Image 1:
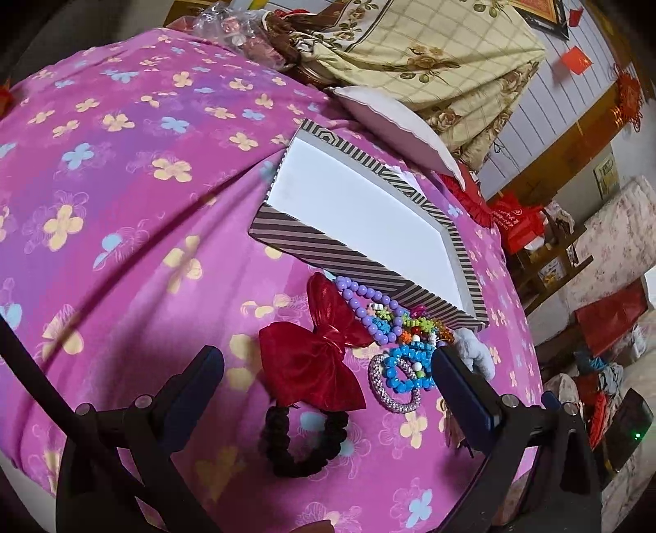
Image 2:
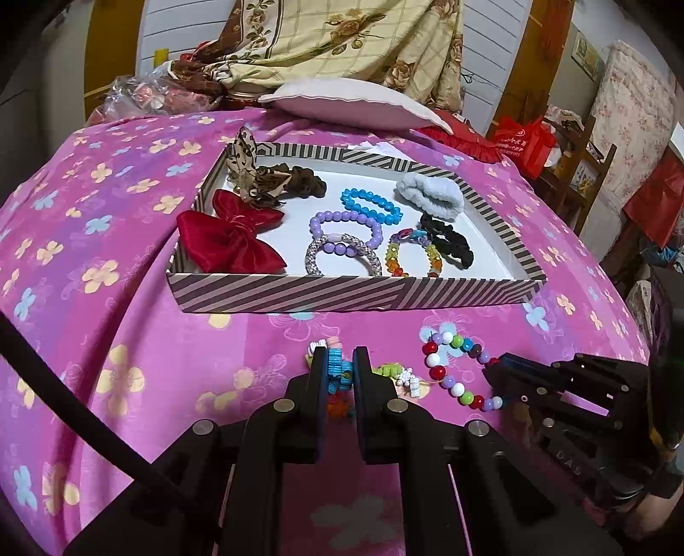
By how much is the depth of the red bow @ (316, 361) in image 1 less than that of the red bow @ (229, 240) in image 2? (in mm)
30
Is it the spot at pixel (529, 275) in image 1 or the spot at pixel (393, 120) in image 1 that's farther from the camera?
spot at pixel (529, 275) in image 1
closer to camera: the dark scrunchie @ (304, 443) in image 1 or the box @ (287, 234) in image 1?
dark scrunchie
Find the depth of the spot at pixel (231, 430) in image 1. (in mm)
117
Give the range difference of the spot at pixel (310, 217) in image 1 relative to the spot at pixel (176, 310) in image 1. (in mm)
119
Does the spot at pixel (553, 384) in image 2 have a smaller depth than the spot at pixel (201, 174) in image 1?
Yes
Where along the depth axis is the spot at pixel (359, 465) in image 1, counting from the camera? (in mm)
144
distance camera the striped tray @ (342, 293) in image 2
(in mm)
164
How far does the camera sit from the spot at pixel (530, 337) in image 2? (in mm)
207
